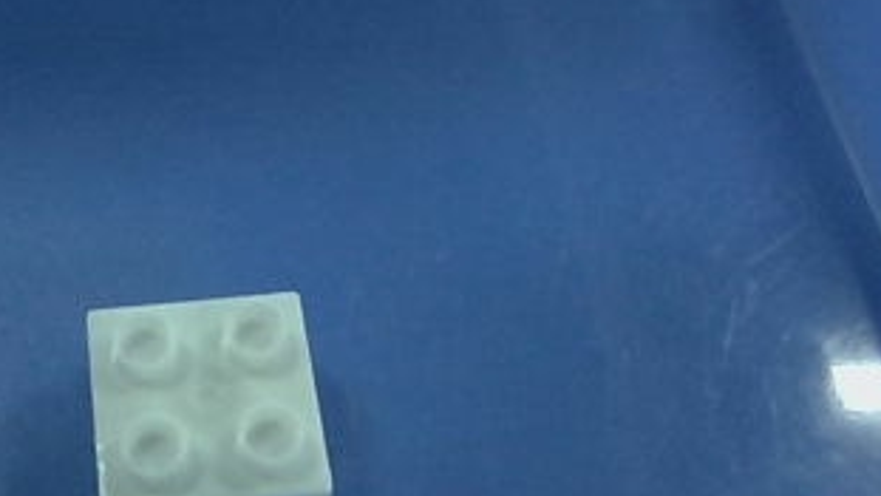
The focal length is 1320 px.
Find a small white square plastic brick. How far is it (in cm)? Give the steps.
Position in the image: (213, 460)
Opposite edges: (93, 436), (319, 416)
Size in pixels = √((319 − 93)² + (436 − 416)²) = 227 px
True size ≈ 3.2 cm
Distance = focal length × true size ÷ size in pixels = 1320 × 3.2 ÷ 227 = 18.6 cm
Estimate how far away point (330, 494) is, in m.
0.18
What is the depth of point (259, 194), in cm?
23.1
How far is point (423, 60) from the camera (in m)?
0.25
